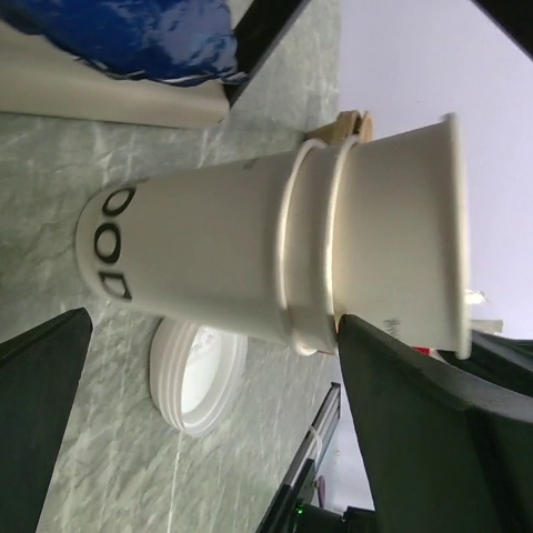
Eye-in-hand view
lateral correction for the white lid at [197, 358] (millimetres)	16 to the left
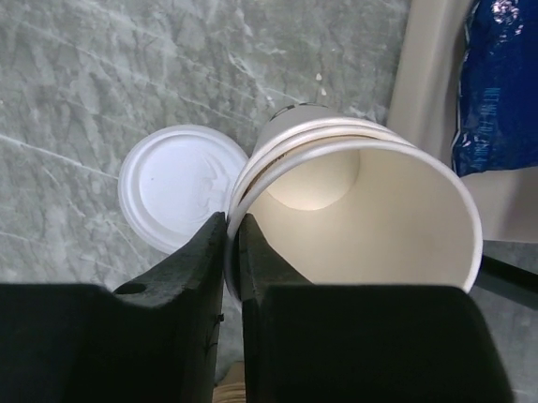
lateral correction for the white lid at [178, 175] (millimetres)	41 to the left
